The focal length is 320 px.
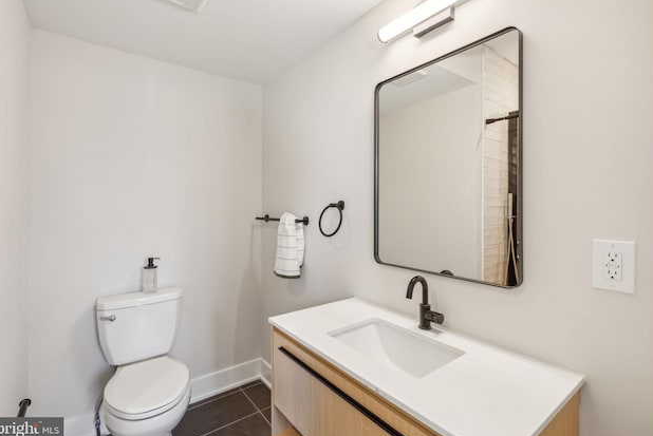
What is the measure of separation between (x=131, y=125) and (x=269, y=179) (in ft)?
3.15

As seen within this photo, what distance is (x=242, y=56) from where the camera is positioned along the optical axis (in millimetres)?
2082

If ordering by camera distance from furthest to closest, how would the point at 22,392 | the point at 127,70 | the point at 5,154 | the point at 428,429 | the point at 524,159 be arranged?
the point at 127,70, the point at 22,392, the point at 5,154, the point at 524,159, the point at 428,429

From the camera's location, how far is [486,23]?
114 cm

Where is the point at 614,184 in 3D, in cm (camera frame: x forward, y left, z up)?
(87, -78, 9)

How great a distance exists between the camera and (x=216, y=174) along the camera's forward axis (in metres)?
2.37

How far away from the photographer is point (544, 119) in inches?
39.2

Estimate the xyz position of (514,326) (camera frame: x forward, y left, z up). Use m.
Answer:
(1.07, -0.63, -0.36)

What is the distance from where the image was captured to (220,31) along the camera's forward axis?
5.86ft

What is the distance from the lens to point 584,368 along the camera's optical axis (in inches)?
36.4

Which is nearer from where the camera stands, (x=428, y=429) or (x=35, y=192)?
(x=428, y=429)

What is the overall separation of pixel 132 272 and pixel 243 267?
74cm

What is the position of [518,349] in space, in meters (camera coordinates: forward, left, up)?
(1.06, -0.63, -0.44)

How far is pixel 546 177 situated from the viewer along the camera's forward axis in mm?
997

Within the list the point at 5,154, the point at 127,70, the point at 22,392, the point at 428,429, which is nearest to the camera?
the point at 428,429

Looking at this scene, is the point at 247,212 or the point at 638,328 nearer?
the point at 638,328

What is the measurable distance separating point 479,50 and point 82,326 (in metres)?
2.47

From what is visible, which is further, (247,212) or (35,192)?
(247,212)

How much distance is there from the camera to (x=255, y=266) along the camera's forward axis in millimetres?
2563

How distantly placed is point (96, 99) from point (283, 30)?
120 centimetres

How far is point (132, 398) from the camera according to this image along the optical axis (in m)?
1.55

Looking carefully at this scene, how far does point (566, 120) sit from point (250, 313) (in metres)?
2.32

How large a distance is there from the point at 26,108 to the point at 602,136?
247 cm
